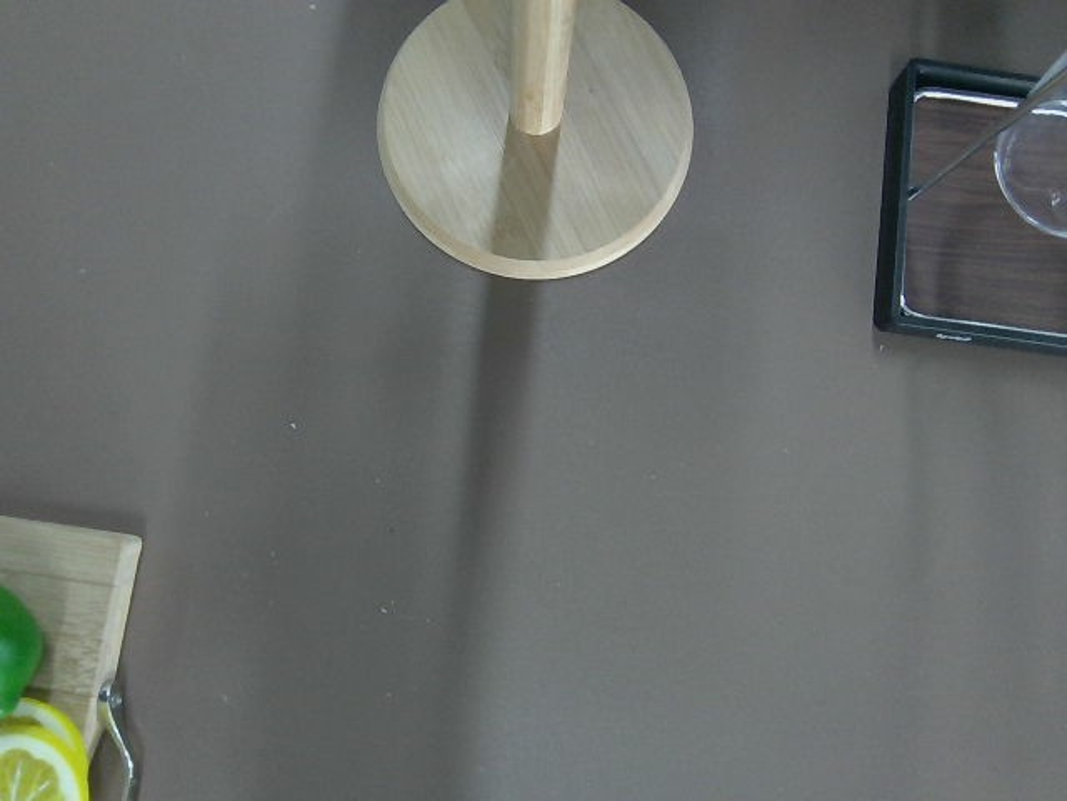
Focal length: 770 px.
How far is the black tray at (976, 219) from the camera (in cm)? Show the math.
Real size: about 13.7 cm
Edges: (969, 341), (989, 71)
Size in the image = sqrt((989 - 969)^2 + (341 - 71)^2) = 271 px
Depth = focal length * real size / size in the image = 770 * 13.7 / 271 = 38.9 cm
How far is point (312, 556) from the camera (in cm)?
34.3
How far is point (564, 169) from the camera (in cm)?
36.3
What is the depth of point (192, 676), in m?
0.334
